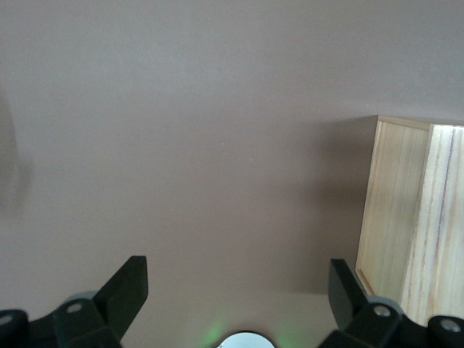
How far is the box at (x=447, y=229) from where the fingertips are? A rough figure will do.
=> I'd put it at 40cm.
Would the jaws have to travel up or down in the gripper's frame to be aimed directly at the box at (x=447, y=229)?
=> Go down.
